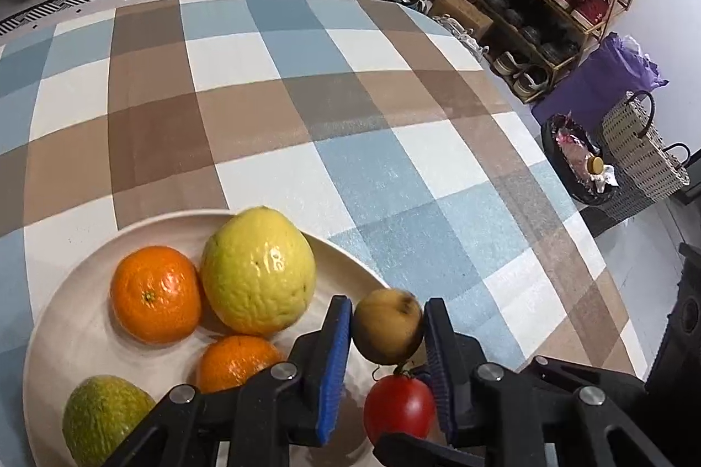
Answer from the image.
Physically, between the large yellow citrus at [256, 267] and the small brown-yellow fruit at [385, 329], the wider object is the large yellow citrus.
The side of the image the woven basket at [633, 142] must move toward to reach the small brown-yellow fruit at [385, 329] is the left.
In terms of distance from the viewer, the woven basket at [633, 142] is, compared with the small brown-yellow fruit at [385, 329], farther.
